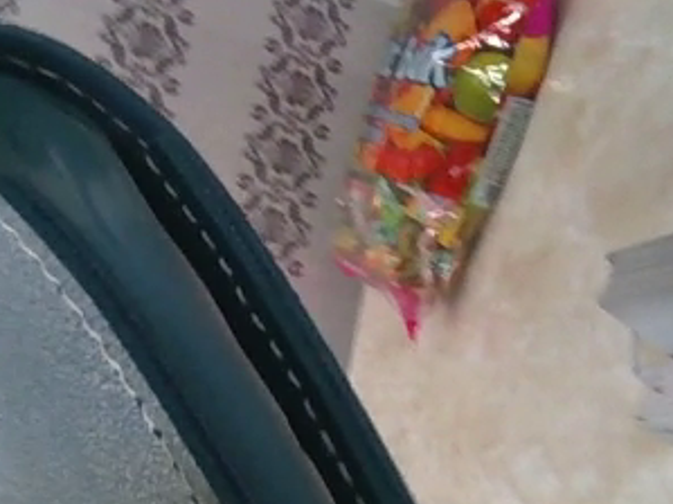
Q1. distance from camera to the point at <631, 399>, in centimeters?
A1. 39.9

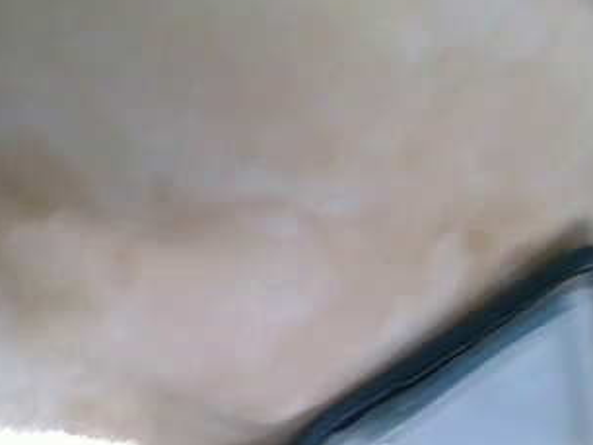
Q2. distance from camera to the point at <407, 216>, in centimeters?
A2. 15.3

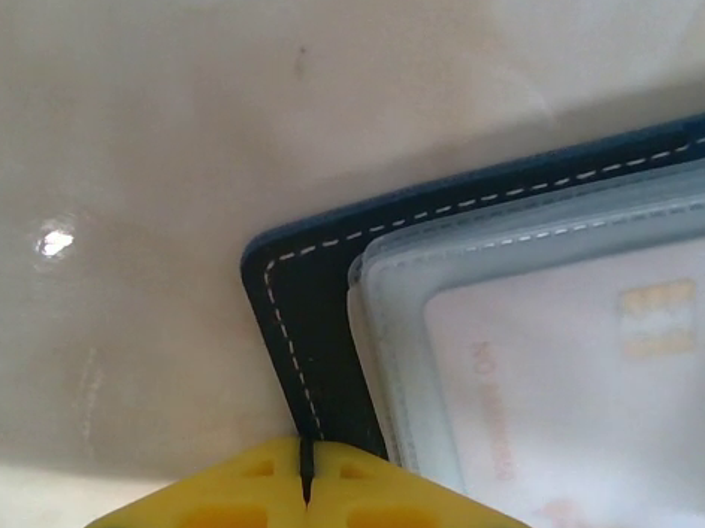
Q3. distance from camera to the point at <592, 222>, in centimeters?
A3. 7.2

